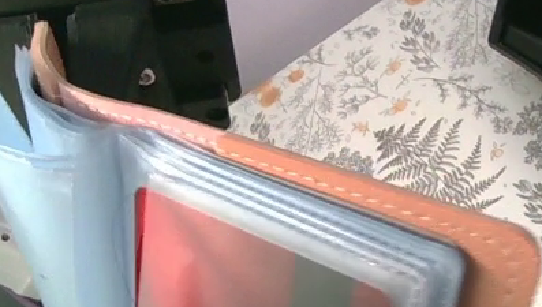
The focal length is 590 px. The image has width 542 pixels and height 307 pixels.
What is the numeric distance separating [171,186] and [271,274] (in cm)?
2.4

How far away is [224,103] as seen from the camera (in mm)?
234

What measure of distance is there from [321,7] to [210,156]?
0.645 meters

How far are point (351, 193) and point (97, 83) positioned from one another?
110mm

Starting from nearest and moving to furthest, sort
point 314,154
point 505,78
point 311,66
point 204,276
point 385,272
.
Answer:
point 385,272 < point 204,276 < point 505,78 < point 314,154 < point 311,66

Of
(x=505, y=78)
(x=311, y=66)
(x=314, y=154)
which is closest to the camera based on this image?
(x=505, y=78)

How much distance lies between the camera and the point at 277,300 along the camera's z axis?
0.323 ft

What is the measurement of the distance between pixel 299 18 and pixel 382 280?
0.663 meters

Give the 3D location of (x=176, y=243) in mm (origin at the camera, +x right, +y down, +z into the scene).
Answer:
(-16, 16, 108)

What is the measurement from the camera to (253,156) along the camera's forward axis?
0.101 meters

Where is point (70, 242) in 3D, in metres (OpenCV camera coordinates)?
(-0.038, 0.017, 0.117)

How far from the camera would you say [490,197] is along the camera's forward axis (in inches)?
17.53

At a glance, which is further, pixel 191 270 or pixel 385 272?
pixel 191 270

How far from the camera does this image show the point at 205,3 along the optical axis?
0.210 m

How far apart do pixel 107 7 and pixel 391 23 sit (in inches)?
20.06

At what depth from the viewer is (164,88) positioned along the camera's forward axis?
0.207m

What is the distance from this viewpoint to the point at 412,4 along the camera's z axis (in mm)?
646

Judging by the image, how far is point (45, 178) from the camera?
4.49 inches

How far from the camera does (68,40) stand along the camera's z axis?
0.184 m

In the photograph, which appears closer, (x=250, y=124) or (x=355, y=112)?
(x=355, y=112)

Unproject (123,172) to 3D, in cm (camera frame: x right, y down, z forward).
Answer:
(-2.6, 0.4, 11.2)

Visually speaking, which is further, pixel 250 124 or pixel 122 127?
pixel 250 124
